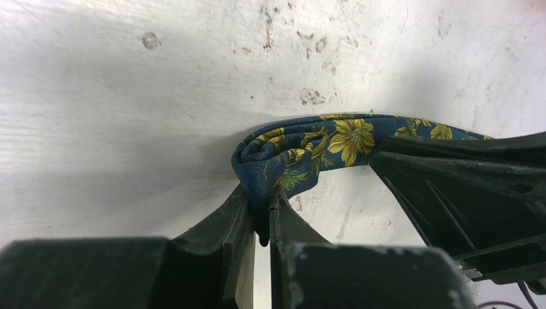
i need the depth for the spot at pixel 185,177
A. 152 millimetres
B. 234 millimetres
A
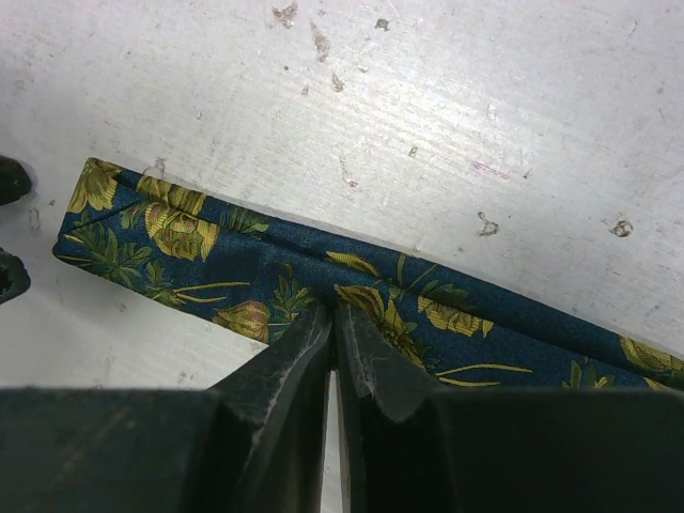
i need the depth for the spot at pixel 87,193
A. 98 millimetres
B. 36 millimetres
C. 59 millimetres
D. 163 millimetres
D
